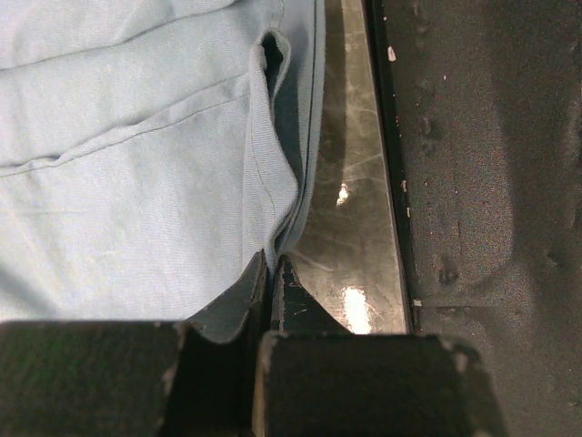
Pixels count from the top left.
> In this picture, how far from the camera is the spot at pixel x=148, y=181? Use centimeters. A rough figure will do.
19 centimeters
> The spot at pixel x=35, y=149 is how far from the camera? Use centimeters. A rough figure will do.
22 centimeters
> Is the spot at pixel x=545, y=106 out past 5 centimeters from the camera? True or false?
true
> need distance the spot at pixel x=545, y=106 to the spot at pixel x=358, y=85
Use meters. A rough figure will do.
0.07 meters
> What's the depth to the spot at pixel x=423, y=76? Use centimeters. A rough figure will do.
13 centimeters
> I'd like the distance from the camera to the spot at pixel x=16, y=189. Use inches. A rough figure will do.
9 inches
